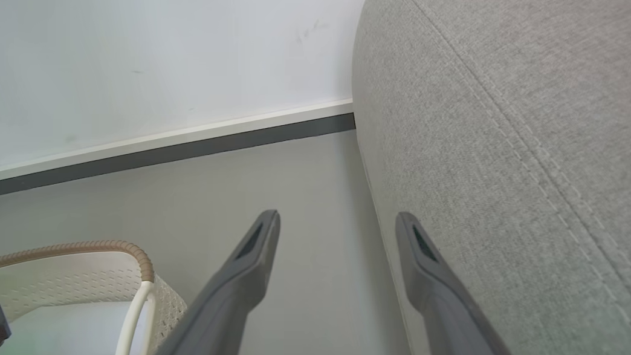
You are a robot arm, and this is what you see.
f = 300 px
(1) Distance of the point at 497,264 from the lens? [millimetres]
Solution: Roughly 110 millimetres.
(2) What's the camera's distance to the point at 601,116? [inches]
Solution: Its depth is about 4.0 inches.
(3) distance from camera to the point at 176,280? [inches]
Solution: It's about 18.0 inches away.
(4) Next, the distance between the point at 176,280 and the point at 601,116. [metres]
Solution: Straight line: 0.513 metres.
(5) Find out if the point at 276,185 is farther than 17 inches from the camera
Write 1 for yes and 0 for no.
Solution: 1
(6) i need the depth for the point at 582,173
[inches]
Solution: Depth: 3.8 inches.
